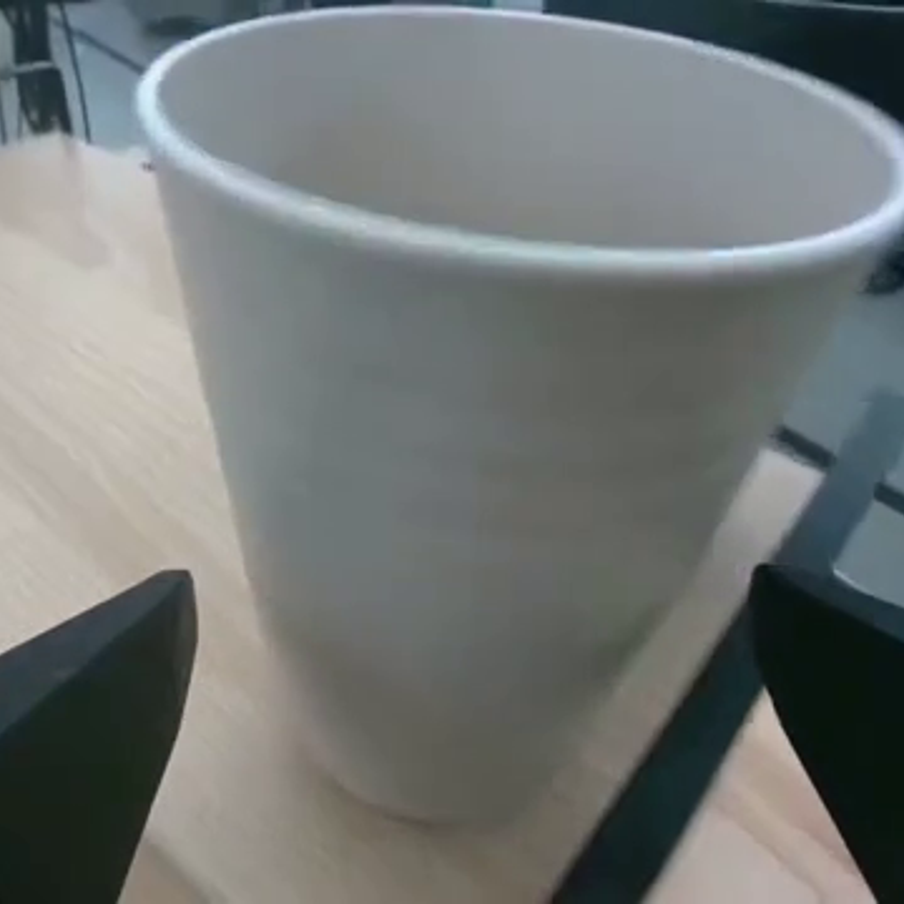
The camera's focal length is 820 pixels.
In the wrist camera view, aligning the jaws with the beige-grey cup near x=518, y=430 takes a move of zero centimetres right and three centimetres up.
